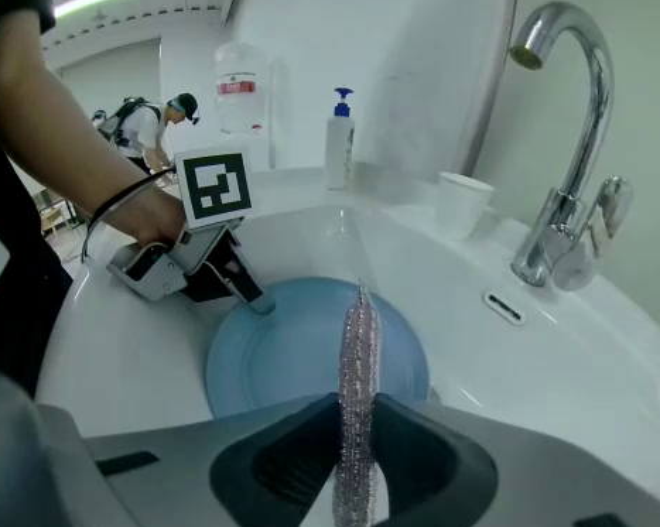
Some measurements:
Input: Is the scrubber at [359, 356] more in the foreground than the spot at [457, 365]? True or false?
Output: true
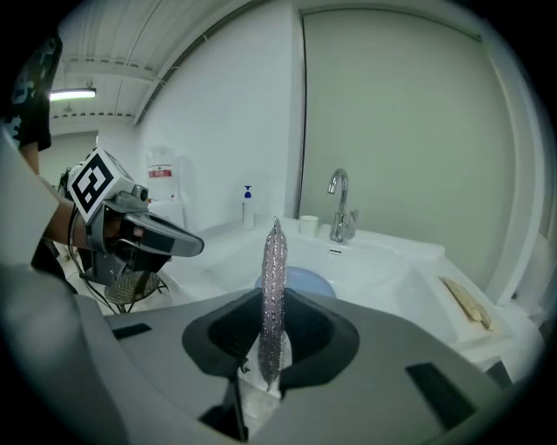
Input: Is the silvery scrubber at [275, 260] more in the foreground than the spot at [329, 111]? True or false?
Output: true
